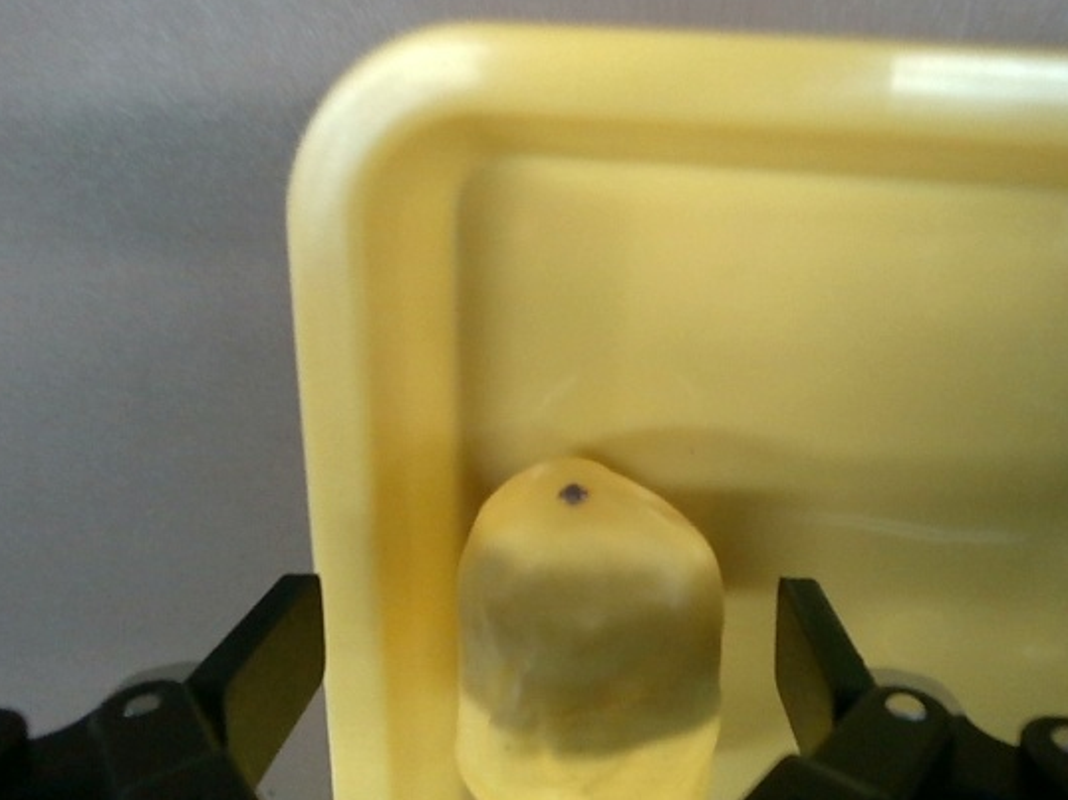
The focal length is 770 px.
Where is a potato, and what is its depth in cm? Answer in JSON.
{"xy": [590, 636], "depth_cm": 14.5}
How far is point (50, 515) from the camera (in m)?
0.210
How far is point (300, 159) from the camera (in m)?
0.148
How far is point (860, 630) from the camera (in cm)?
18.7
